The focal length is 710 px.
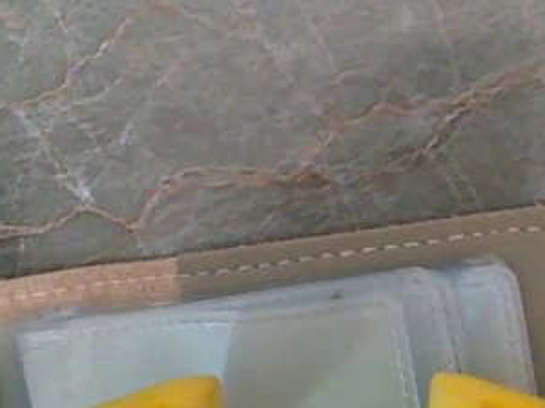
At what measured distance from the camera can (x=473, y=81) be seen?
98mm

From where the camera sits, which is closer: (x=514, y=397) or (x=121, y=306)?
(x=514, y=397)

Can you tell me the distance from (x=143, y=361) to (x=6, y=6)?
0.192 feet

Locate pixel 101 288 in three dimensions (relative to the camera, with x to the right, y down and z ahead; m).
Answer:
(-0.026, 0.013, 0.113)

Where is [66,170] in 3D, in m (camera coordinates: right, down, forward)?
(-0.032, -0.005, 0.113)

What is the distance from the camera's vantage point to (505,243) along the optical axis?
0.328 feet

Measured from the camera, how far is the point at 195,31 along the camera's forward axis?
106mm

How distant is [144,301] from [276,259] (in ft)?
0.070

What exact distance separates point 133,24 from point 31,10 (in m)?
0.017

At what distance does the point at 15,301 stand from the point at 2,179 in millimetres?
19

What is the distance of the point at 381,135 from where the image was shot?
0.335ft

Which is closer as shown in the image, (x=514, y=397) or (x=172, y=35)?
(x=514, y=397)

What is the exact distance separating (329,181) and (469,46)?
0.092 feet

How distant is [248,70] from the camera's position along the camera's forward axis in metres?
0.105

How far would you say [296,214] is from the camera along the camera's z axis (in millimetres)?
107

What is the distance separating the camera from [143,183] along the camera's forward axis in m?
0.111

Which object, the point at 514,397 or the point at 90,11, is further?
the point at 90,11

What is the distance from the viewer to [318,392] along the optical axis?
0.330 feet

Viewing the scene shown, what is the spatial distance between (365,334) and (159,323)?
0.029m

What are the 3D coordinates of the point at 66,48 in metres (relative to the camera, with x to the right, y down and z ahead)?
(-0.032, -0.024, 0.111)

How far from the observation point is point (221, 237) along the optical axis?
10.9cm
